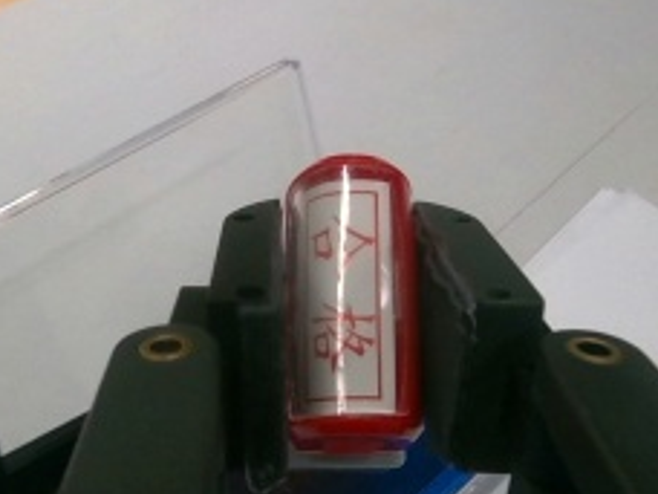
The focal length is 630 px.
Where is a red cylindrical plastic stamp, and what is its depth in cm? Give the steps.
Pixel: (350, 261)
Opposite edges: (349, 157), (354, 454)
Size in pixels = √((354 - 349)² + (454 - 157)²) = 297 px
Real size ≈ 4.9 cm
Distance = focal length × real size / size in pixels = 630 × 4.9 / 297 = 10.4 cm
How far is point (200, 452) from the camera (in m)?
0.062
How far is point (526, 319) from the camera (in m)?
0.082
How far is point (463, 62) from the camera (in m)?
0.334
